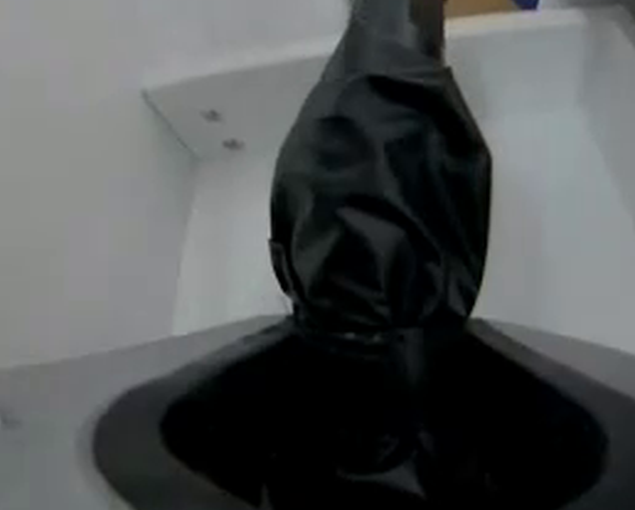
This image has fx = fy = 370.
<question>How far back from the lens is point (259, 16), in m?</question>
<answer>The camera is 0.54m from point (259, 16).</answer>
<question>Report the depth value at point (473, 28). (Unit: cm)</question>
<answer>About 17cm.</answer>
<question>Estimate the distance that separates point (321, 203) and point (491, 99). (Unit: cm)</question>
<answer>Looks like 18cm.</answer>
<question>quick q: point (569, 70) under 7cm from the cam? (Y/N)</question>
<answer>N</answer>
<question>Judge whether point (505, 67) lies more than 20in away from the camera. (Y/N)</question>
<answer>N</answer>
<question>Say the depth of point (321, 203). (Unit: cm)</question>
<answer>9cm, roughly.</answer>
